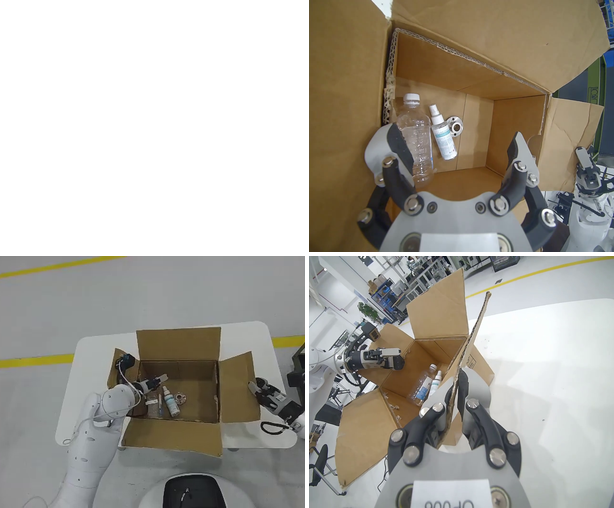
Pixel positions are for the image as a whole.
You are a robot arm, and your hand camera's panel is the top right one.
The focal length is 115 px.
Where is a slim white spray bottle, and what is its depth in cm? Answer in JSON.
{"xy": [443, 135], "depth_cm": 26.1}
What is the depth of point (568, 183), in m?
0.28
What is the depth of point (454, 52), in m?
0.14
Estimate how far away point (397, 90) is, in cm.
23.5
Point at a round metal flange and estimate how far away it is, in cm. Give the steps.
Position in the image: (456, 126)
Edges: (452, 116), (459, 135)
Apparent size = sqrt((459 - 452)^2 + (135 - 116)^2) = 20 px
Physical size ≈ 5.1 cm
Distance from the camera = focal length * physical size / apparent size = 115 * 5.1 / 20 = 29.3 cm
